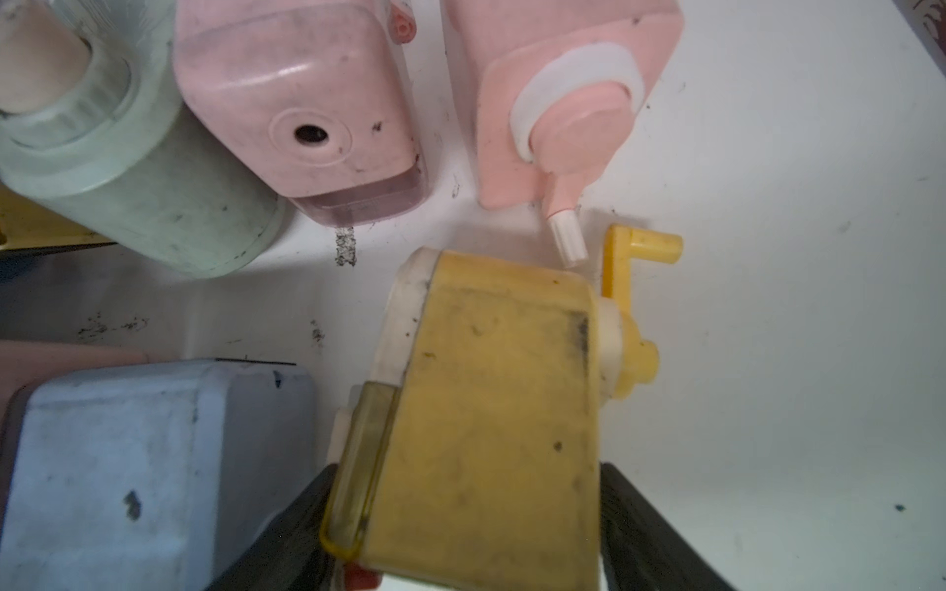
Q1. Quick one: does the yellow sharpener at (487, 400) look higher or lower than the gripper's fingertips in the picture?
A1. higher

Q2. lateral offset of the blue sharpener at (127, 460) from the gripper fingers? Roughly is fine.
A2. 0.09 m left

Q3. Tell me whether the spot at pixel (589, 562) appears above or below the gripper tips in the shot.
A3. below

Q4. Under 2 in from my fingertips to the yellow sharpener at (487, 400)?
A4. yes

